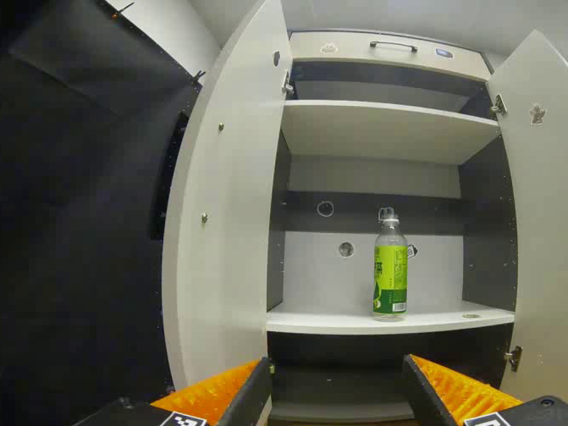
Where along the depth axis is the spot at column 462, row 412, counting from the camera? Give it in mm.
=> 60 millimetres from the camera.
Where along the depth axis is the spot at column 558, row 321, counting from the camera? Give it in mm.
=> 214 millimetres from the camera.
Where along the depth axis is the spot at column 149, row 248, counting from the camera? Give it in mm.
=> 987 millimetres from the camera.
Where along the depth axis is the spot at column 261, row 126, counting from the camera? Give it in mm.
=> 357 millimetres from the camera.
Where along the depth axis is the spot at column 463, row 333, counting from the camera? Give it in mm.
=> 522 millimetres from the camera.
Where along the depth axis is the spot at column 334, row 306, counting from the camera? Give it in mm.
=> 642 millimetres from the camera.
